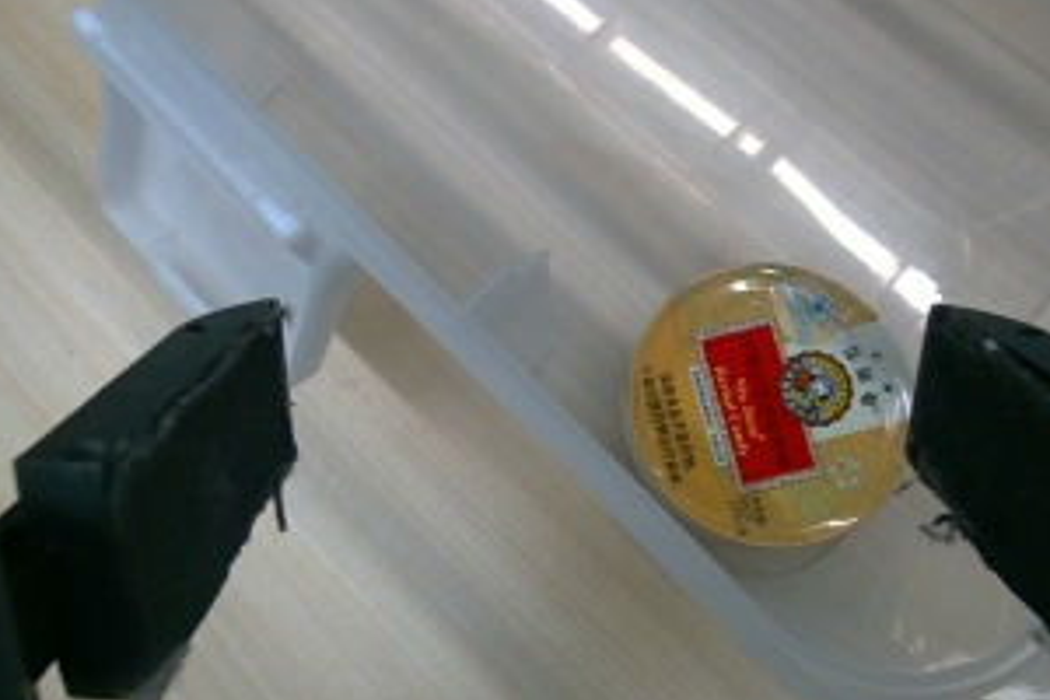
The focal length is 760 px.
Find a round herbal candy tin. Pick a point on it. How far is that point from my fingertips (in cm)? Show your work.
Where the fingertips would meet: at (594, 337), depth ~ 11.2 cm
Round herbal candy tin: at (768, 386), depth ~ 18.5 cm
Forward = object depth - fingertip depth = 18.5 - 11.2 = 7.3 cm
Right of the fingertips ~ 4.8 cm
Down from the fingertips ~ 1.6 cm
Total distance = sqrt(forward**2 + right**2 + down**2) = sqrt(7.3**2 + 4.8**2 + 1.6**2) = 8.9 cm
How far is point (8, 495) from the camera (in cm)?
21.8
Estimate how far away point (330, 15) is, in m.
0.246
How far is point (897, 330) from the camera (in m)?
0.215
